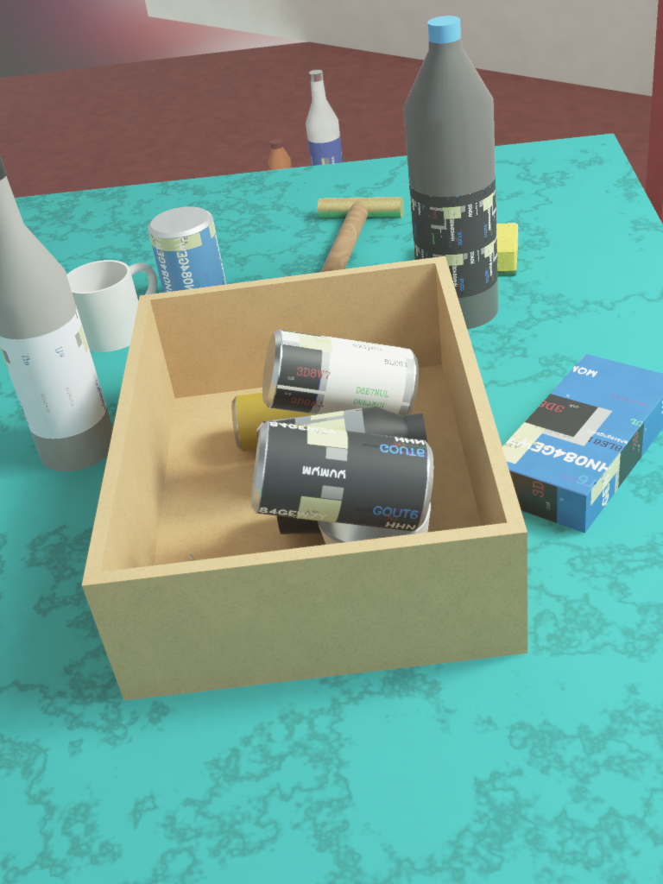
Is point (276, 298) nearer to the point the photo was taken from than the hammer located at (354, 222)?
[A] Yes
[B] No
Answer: A
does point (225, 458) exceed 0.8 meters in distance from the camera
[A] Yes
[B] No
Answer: A
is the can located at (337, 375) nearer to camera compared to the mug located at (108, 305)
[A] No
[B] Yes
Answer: B
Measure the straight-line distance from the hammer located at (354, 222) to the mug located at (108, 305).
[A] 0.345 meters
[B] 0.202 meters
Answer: A
